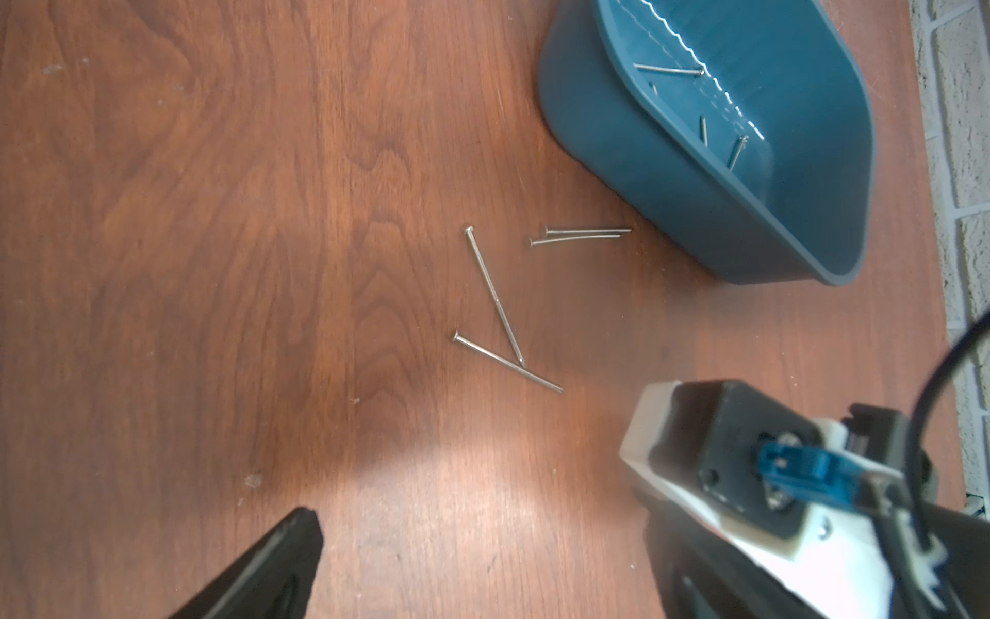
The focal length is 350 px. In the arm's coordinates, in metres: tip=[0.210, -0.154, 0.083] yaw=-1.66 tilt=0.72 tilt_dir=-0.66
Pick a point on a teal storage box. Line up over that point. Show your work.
Teal storage box: pixel (670, 203)
Going straight down, the gripper lands at: (421, 447)
Offset right in the picture ~ 0.138 m
Offset up in the picture ~ 0.123 m
Picture right, in the arm's axes = (cos(yaw), sin(yaw)) = (cos(-1.66), sin(-1.66)) = (-0.089, -0.996)
Picture up, in the arm's axes = (-sin(yaw), cos(yaw)) = (0.996, -0.089)
Move = offset right * picture right + offset up * picture up = 0.138 * (-0.089, -0.996) + 0.123 * (0.996, -0.089) = (0.110, -0.148) m
New position = tip + move = (0.210, -0.154) + (0.110, -0.148) = (0.320, -0.302) m
Length of the move = sqrt(0.110**2 + (-0.148)**2) = 0.184 m
Lined up before moving (within 0.02 m)? 0.184 >= 0.02, so no
